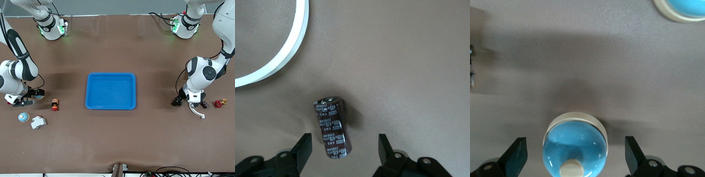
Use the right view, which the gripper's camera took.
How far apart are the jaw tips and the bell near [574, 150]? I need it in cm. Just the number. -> 2.7
